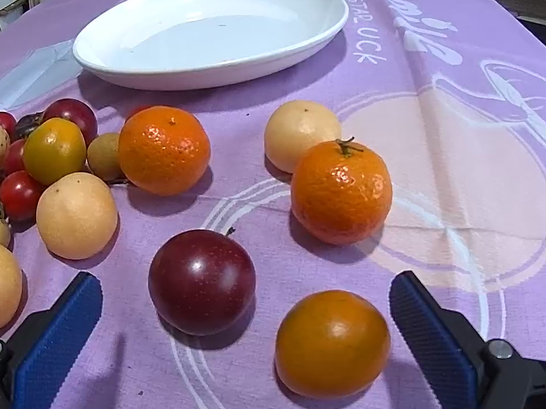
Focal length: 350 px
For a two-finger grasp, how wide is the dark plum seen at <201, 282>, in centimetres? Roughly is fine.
I'd put it at 4 centimetres.

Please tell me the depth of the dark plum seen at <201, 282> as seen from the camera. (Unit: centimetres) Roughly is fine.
The dark plum seen at <201, 282> sits about 12 centimetres away.

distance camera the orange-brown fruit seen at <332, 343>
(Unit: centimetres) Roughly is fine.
Approximately 10 centimetres.

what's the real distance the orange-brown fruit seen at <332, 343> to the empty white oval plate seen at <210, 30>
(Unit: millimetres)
They're about 312 millimetres apart.

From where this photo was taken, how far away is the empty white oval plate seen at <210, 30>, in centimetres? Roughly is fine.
Depth: 33 centimetres.

